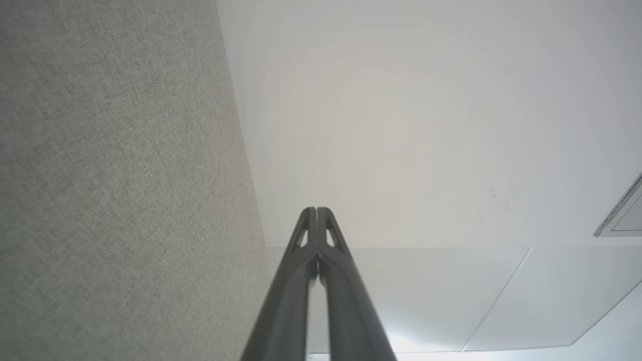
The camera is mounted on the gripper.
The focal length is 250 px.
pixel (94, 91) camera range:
12.4 cm
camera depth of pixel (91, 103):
12.3 cm
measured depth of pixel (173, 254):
18.5 cm
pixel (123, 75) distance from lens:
14.2 cm
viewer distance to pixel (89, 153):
12.3 cm
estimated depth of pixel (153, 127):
16.7 cm
